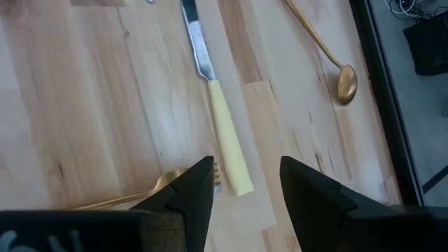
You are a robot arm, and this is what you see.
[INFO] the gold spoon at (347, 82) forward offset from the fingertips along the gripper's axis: 20.0 cm
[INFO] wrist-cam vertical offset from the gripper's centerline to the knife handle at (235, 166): down by 5.8 cm
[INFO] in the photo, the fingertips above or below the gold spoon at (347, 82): below
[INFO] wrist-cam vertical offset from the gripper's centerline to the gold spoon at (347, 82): up by 0.6 cm
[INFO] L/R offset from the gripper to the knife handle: left by 0.4 cm
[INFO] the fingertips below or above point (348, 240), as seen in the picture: above
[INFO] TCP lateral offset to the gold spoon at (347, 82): right by 14.3 cm
